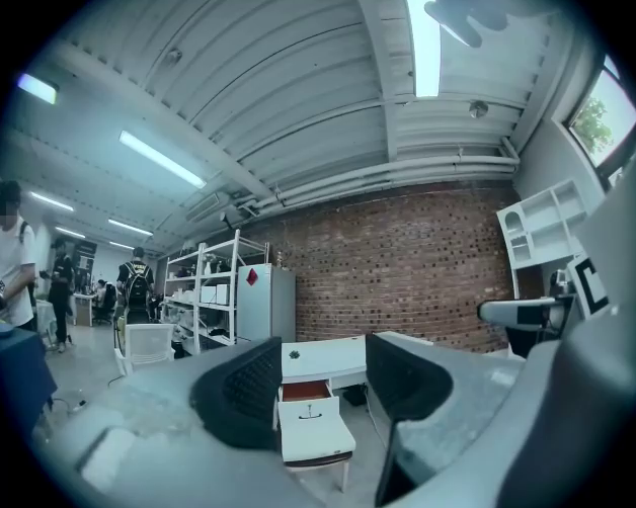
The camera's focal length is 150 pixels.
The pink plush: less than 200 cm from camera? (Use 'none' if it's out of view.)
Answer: none
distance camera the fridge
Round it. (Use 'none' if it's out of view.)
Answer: Roughly 142 cm.
